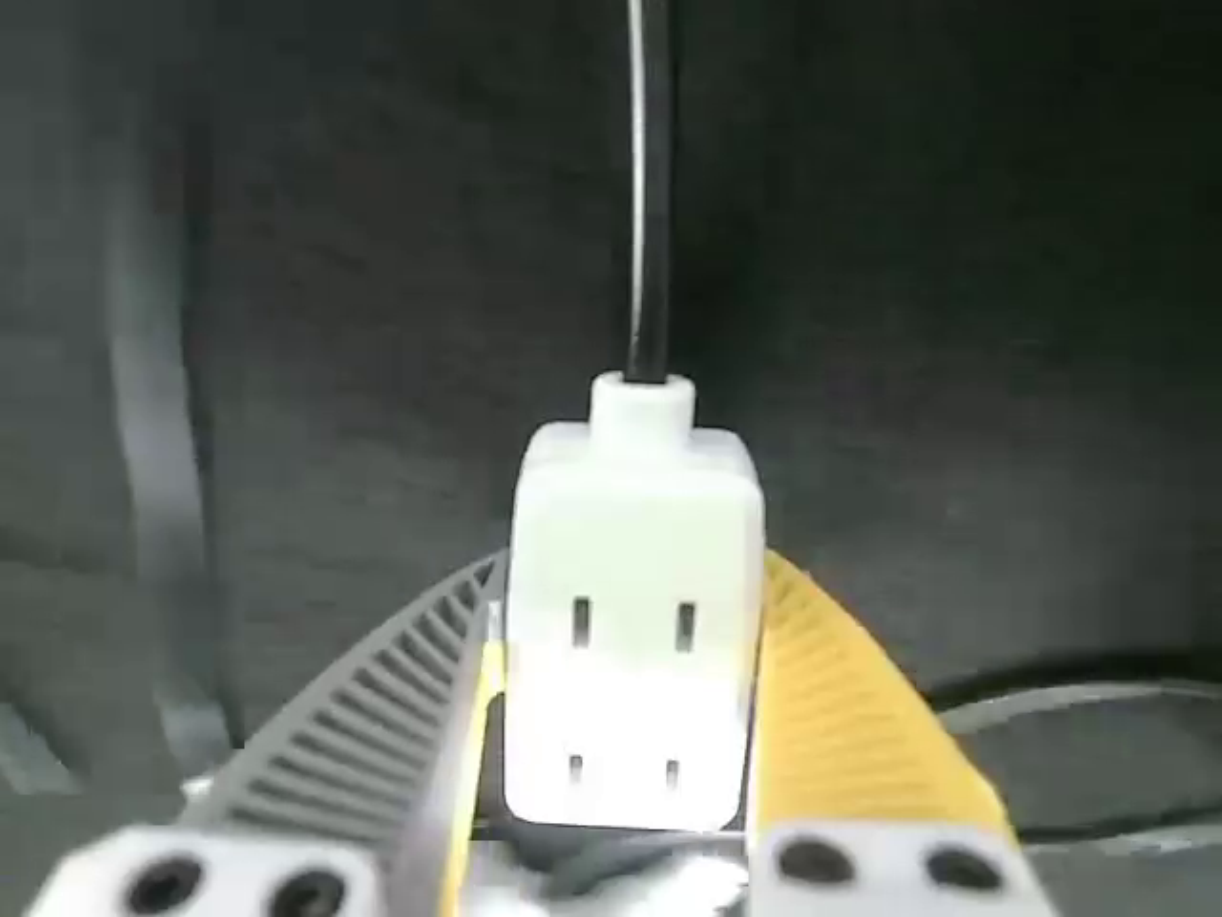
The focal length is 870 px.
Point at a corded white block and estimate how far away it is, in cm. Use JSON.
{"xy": [638, 507], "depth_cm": 10.8}
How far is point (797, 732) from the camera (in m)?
0.09
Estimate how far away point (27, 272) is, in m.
0.15
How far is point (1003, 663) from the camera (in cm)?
15.4
